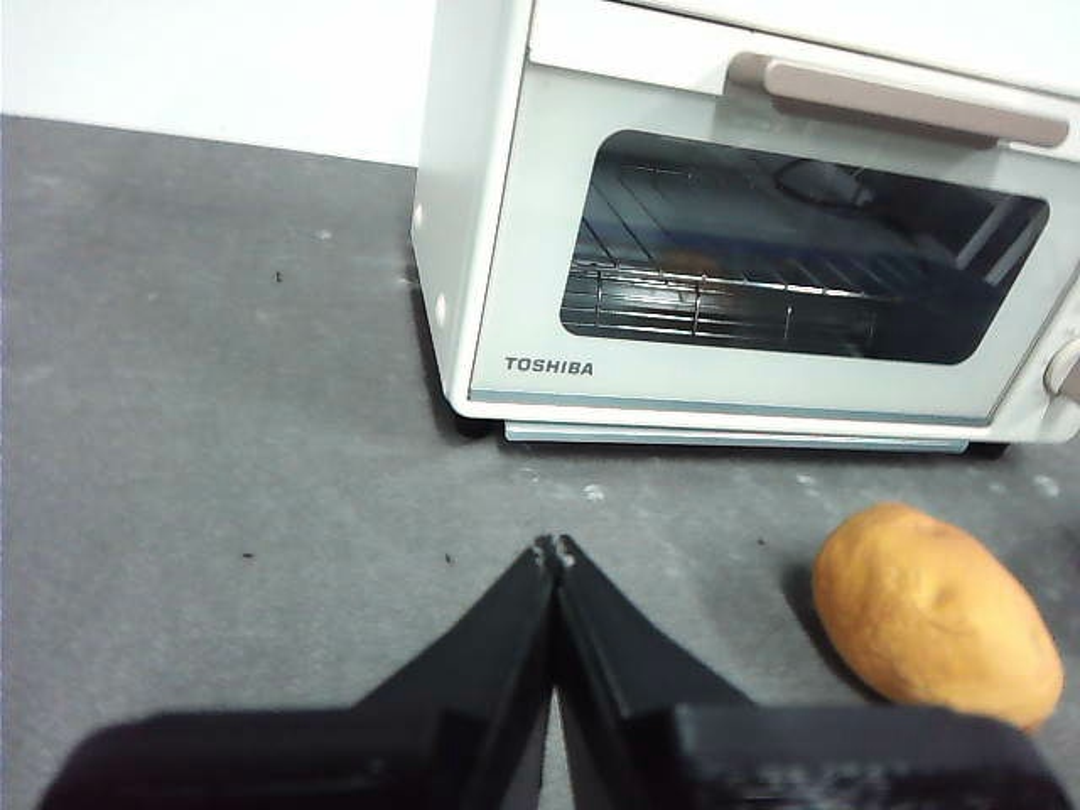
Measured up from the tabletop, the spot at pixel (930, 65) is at 0.20 metres.
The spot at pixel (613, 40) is 0.19 metres above the tabletop.
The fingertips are 0.13 metres off the tabletop.
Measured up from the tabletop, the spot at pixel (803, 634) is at 0.00 metres.
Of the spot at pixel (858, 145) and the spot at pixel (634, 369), the spot at pixel (858, 145) is higher.
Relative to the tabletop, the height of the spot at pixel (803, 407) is 0.04 metres.
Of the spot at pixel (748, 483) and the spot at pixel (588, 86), the spot at pixel (748, 483) is lower.
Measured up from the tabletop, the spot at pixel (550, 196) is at 0.13 metres.
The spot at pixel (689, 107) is 0.17 metres above the tabletop.
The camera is 0.21 metres above the tabletop.
